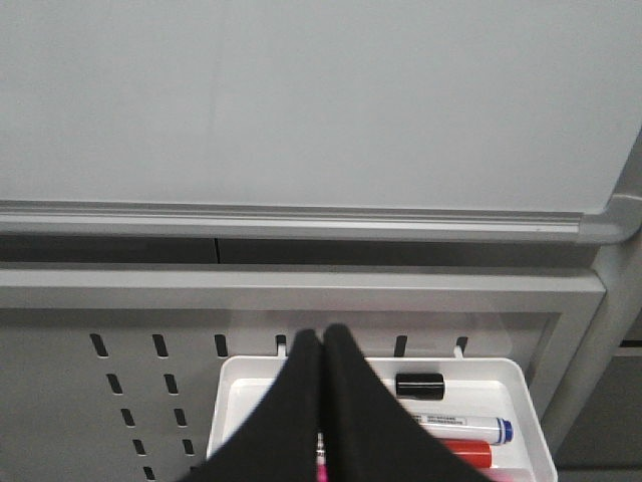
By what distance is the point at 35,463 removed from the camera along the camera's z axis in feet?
1.35

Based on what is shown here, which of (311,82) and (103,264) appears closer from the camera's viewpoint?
(311,82)

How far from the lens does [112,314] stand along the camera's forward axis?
0.31 m

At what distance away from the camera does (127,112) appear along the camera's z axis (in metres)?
0.22

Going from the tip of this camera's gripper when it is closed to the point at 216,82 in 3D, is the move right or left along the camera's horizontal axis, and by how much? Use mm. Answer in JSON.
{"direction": "left", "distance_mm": 48}

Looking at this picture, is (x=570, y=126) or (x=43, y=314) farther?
(x=43, y=314)

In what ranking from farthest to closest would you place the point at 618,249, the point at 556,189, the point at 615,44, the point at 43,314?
the point at 43,314 → the point at 618,249 → the point at 556,189 → the point at 615,44

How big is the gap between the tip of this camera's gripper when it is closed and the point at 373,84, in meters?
0.14

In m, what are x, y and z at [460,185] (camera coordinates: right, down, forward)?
(0.069, -0.023, 0.248)

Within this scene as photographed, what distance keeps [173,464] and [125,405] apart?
8.7cm

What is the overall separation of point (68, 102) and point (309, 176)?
112 mm

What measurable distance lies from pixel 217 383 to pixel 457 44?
271 mm

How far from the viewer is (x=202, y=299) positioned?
296mm

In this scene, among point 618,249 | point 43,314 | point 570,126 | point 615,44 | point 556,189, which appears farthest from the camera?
point 43,314

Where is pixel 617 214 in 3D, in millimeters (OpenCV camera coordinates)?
(152, -8, 258)

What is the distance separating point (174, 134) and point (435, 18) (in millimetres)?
125

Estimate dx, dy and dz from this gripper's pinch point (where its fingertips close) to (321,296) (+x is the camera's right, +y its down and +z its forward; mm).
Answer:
(-3, 8, 177)

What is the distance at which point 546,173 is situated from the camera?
0.24m

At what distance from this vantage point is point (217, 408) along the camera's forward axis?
29.9 cm

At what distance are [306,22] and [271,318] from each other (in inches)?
7.20

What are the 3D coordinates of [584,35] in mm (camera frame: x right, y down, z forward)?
(107, -80, 204)

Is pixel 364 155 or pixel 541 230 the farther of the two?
pixel 541 230

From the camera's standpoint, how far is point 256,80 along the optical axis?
8.44 inches

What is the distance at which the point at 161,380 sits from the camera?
1.145 ft

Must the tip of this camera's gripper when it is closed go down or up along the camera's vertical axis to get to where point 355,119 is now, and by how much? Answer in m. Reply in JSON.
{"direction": "up", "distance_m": 0.083}

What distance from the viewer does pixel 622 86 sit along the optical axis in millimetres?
218

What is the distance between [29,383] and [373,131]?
11.89 inches
